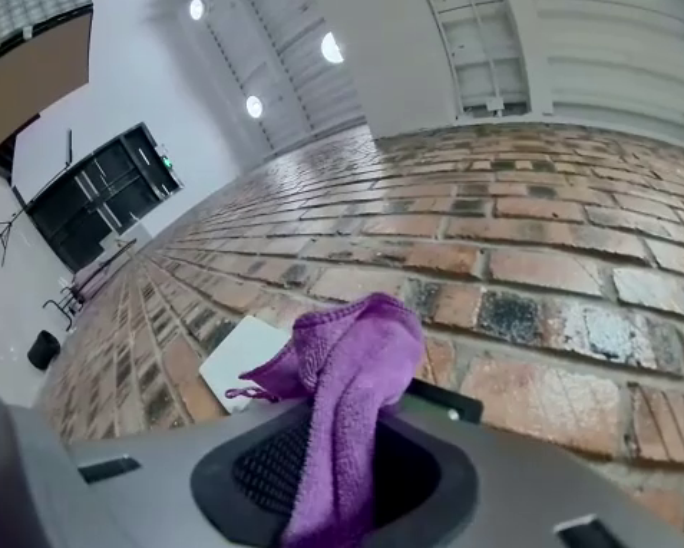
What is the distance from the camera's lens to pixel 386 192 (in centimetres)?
40.6

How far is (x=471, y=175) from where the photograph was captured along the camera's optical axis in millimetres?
346

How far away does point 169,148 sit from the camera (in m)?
3.729

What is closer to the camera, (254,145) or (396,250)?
(396,250)

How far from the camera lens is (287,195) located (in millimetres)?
709

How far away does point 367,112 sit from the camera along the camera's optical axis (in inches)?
37.50

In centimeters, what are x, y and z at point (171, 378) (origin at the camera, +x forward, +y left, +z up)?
(22.0, 22.6, -13.4)

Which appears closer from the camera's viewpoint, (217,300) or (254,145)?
(217,300)

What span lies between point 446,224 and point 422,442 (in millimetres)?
255

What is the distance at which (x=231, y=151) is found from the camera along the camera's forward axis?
183.77 inches

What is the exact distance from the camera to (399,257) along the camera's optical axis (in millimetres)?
242

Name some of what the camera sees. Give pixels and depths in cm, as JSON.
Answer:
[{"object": "dark control panel", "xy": [450, 403], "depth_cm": 10.4}]

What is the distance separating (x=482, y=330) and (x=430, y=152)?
55.5 centimetres

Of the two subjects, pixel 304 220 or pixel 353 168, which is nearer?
pixel 304 220

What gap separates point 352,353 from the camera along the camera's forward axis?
95mm

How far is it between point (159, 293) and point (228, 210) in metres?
0.679

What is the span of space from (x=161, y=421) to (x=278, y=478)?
22.9 centimetres

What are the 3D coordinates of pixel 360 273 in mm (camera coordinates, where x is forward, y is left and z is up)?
(245, -21, 1)
